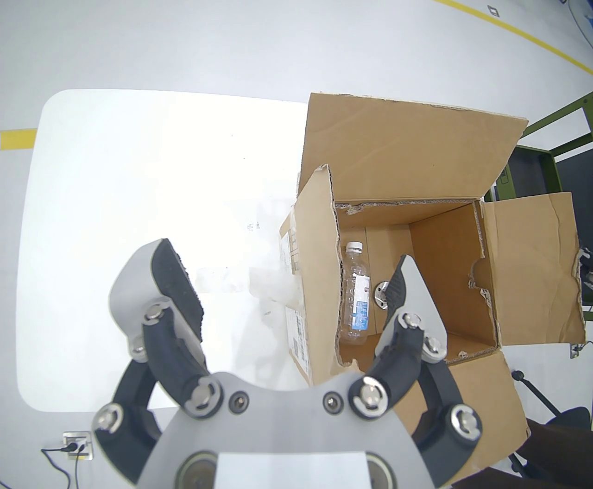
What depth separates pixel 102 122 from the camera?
39.6 centimetres

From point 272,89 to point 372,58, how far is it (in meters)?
0.722

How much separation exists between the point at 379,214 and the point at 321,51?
1387 millimetres

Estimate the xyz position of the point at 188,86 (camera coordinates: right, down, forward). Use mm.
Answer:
(-493, -789, 1046)

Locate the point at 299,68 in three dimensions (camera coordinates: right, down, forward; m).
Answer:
(0.061, -0.992, 1.189)

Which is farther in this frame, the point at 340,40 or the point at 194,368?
the point at 340,40

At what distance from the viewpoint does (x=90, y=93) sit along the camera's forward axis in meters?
0.396

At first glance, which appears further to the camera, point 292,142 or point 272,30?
point 272,30

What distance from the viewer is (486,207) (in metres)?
0.339

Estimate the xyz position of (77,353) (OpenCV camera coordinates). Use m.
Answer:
(-0.355, 0.179, 0.345)

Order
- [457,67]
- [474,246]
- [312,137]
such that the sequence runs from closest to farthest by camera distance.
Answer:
1. [312,137]
2. [474,246]
3. [457,67]

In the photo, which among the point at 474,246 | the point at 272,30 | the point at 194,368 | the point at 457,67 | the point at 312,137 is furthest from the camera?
the point at 457,67

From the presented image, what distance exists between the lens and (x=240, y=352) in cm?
39.5

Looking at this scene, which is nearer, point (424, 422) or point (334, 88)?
point (424, 422)

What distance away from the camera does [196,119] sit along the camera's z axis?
43.1 centimetres

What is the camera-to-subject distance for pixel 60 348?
13.41 inches

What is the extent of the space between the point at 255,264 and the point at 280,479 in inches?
14.90

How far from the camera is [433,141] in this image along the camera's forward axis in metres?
0.260

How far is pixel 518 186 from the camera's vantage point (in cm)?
79.7

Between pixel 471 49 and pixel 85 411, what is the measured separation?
111.33 inches

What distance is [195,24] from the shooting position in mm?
1093

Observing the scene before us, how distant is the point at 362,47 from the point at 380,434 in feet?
6.082

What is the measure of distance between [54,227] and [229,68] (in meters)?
1.157
